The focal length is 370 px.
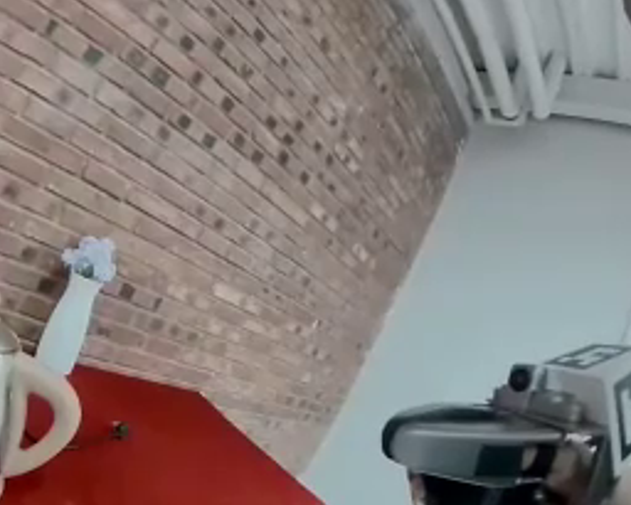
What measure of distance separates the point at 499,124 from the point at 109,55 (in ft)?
6.18

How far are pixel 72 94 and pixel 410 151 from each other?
1422 mm

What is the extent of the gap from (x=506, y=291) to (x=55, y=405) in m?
1.80

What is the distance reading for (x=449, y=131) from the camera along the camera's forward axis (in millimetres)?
2022

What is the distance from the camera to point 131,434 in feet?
2.02

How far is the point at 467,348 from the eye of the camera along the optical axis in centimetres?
165.0

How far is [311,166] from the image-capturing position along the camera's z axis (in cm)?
131.5

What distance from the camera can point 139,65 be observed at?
2.699 feet

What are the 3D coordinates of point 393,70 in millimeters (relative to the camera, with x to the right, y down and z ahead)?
(334, -766, 1558)

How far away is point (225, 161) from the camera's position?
1.06 metres

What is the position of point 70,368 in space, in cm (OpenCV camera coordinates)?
(-57.0, 25.5, 71.8)

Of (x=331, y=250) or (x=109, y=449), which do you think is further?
(x=331, y=250)

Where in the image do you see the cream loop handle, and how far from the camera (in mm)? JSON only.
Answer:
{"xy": [65, 415], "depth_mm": 315}

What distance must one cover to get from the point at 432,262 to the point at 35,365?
1.87 metres

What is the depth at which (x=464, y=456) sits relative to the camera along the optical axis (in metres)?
0.18

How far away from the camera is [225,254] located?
1119mm

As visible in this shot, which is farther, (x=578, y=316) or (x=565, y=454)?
(x=578, y=316)

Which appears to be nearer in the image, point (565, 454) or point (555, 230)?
point (565, 454)
